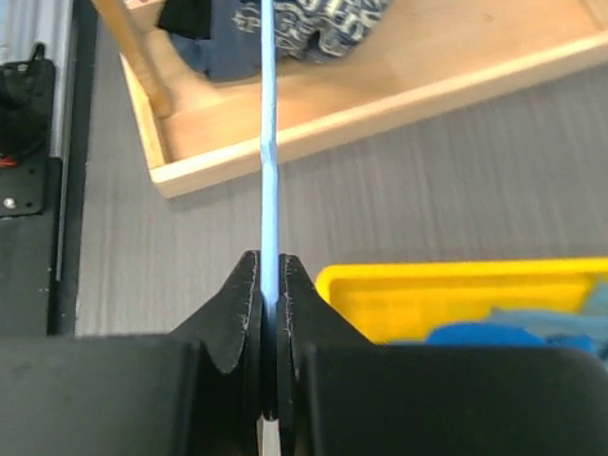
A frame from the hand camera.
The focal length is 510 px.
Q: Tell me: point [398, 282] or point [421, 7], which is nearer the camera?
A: point [398, 282]
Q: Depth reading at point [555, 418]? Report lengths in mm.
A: about 33 mm
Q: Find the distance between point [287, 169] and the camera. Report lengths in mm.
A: about 564 mm
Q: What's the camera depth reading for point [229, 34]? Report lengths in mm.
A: about 508 mm
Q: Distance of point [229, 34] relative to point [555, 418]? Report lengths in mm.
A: about 528 mm
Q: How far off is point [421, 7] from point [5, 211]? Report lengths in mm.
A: about 546 mm
